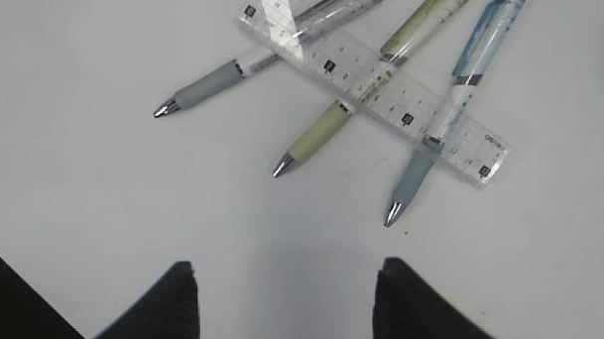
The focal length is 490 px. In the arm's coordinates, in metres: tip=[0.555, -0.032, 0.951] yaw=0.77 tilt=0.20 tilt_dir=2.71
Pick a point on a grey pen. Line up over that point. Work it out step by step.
Grey pen: at (229, 76)
Going straight down, the gripper lands at: (299, 152)
Gap right in the picture: about -0.039 m
Gap up in the picture: about 0.040 m
Picture right, in the arm's axes = (cos(yaw), sin(yaw)) = (cos(0.77), sin(0.77)) = (0.718, 0.696)
Picture up, in the arm's axes = (-sin(yaw), cos(yaw)) = (-0.696, 0.718)
Move = gap right * picture right + gap up * picture up = -0.039 * (0.718, 0.696) + 0.040 * (-0.696, 0.718) = (-0.056, 0.002) m
New position = tip + move = (0.555, -0.032) + (-0.056, 0.002) = (0.499, -0.030) m
Length of the move = sqrt((-0.056)^2 + 0.002^2) = 0.056 m
Lined up already (within 0.02 m)? 0.056 >= 0.02, so no
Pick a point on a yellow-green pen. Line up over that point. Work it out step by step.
Yellow-green pen: at (318, 129)
Going straight down, the gripper lands at: (299, 152)
Gap right in the picture: about 0.010 m
Gap up in the picture: about 0.012 m
Picture right, in the arm's axes = (cos(yaw), sin(yaw)) = (cos(0.77), sin(0.77)) = (0.718, 0.696)
Picture up, in the arm's axes = (-sin(yaw), cos(yaw)) = (-0.696, 0.718)
Move = gap right * picture right + gap up * picture up = 0.010 * (0.718, 0.696) + 0.012 * (-0.696, 0.718) = (-0.001, 0.016) m
New position = tip + move = (0.555, -0.032) + (-0.001, 0.016) = (0.554, -0.016) m
Length of the move = sqrt((-0.001)^2 + 0.016^2) = 0.016 m
Lined up already (within 0.02 m)? 0.016 < 0.02, so yes
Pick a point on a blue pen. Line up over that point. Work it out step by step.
Blue pen: at (418, 166)
Going straight down, the gripper lands at: (299, 152)
Gap right in the picture: about 0.065 m
Gap up in the picture: about -0.007 m
Picture right, in the arm's axes = (cos(yaw), sin(yaw)) = (cos(0.77), sin(0.77)) = (0.718, 0.696)
Picture up, in the arm's axes = (-sin(yaw), cos(yaw)) = (-0.696, 0.718)
Move = gap right * picture right + gap up * picture up = 0.065 * (0.718, 0.696) + (-0.007) * (-0.696, 0.718) = (0.052, 0.040) m
New position = tip + move = (0.555, -0.032) + (0.052, 0.040) = (0.607, 0.008) m
Length of the move = sqrt(0.052^2 + 0.040^2) = 0.066 m
Lined up already (within 0.02 m)? 0.066 >= 0.02, so no
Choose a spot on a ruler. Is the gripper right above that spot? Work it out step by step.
Ruler: at (403, 109)
Going straight down, the gripper lands at: (299, 152)
Gap right in the picture: about 0.055 m
Gap up in the picture: about 0.024 m
Picture right, in the arm's axes = (cos(yaw), sin(yaw)) = (cos(0.77), sin(0.77)) = (0.718, 0.696)
Picture up, in the arm's axes = (-sin(yaw), cos(yaw)) = (-0.696, 0.718)
Move = gap right * picture right + gap up * picture up = 0.055 * (0.718, 0.696) + 0.024 * (-0.696, 0.718) = (0.023, 0.056) m
New position = tip + move = (0.555, -0.032) + (0.023, 0.056) = (0.578, 0.024) m
Length of the move = sqrt(0.023^2 + 0.056^2) = 0.061 m
Lined up (within 0.02 m)? 0.061 >= 0.02, so no
